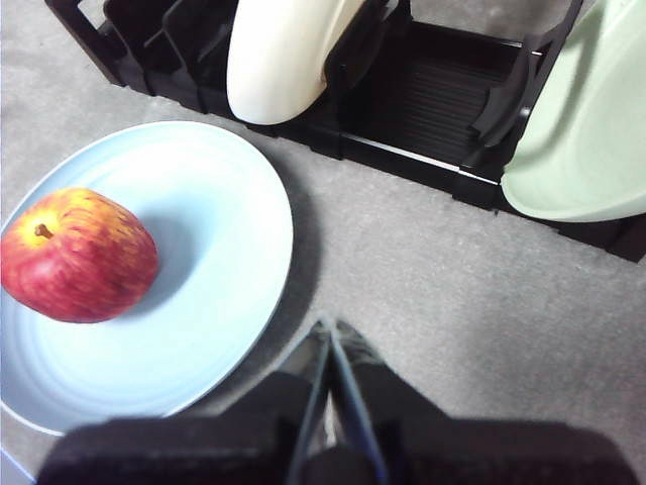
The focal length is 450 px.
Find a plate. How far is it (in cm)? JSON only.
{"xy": [203, 263], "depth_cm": 28.0}
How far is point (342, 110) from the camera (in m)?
0.277
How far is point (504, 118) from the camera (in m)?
0.244
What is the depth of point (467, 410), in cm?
22.2
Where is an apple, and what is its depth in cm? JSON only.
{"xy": [76, 256], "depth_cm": 22.0}
